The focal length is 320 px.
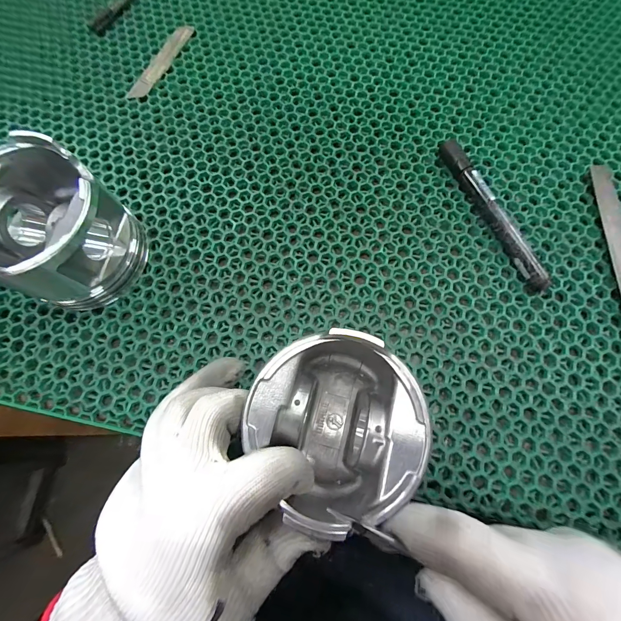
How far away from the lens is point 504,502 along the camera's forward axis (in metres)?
0.217

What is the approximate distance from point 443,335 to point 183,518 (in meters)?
0.201

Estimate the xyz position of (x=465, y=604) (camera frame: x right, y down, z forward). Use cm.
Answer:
(5.8, 11.1, 12.2)

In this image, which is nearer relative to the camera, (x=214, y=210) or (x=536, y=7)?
(x=214, y=210)

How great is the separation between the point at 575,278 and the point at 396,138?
19.1 centimetres

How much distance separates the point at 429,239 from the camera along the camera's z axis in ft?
0.878

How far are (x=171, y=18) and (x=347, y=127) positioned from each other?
23.2cm

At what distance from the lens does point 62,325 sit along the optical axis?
25.2cm

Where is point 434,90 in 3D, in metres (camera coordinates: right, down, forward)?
(0.120, -0.212, 0.313)

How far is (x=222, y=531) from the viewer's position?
0.137 metres

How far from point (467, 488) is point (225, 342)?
197 mm

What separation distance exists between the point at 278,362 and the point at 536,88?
1.200 ft

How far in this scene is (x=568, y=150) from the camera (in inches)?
11.43

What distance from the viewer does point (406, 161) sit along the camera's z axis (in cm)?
29.1

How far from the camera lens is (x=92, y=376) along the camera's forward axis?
0.792ft

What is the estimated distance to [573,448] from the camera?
0.729 ft

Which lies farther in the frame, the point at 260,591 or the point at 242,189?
the point at 242,189

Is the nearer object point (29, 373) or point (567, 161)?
point (29, 373)

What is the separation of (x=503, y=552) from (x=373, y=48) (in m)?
0.412

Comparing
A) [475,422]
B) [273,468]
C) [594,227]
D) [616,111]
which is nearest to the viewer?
[273,468]

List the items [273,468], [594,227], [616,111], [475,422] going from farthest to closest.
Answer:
[616,111]
[594,227]
[475,422]
[273,468]

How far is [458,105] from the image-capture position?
30.7cm

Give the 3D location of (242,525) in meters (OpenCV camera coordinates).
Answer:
(-0.030, 0.094, 0.142)
